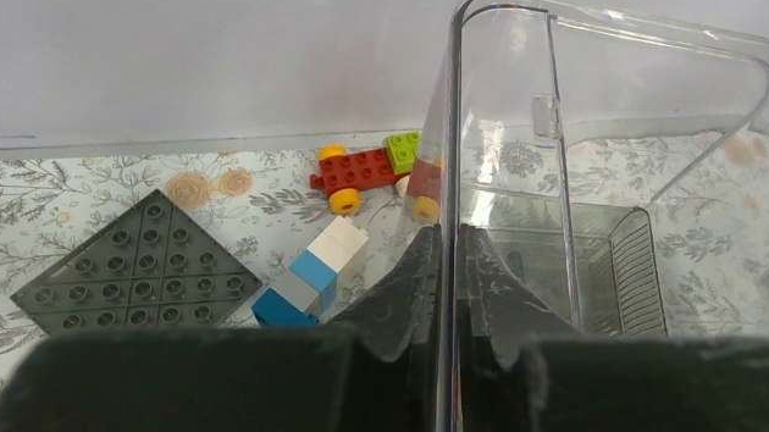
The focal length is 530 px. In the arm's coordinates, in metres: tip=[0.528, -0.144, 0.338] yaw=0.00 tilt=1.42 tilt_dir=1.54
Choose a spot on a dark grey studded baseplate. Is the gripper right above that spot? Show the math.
Dark grey studded baseplate: pixel (150, 275)
Going straight down, the gripper lands at: (372, 398)
Gap right in the image ≈ -0.186 m
Gap up in the image ≈ 0.086 m
Image right, in the arm's axes = (cos(yaw), sin(yaw)) = (cos(0.00), sin(0.00)) = (1.000, 0.000)
Image up, in the arm's axes = (-sin(yaw), cos(yaw)) = (0.000, 1.000)
Move = gap right × image right + gap up × image up = -0.186 × (1.000, 0.000) + 0.086 × (0.000, 1.000) = (-0.186, 0.086) m
Target = tip + move = (0.528, -0.144) + (-0.186, 0.086) = (0.342, -0.058) m
Distance to move = √((-0.186)² + 0.086²) = 0.205 m
Lined up (within 0.02 m)? 0.205 ≥ 0.02, so no
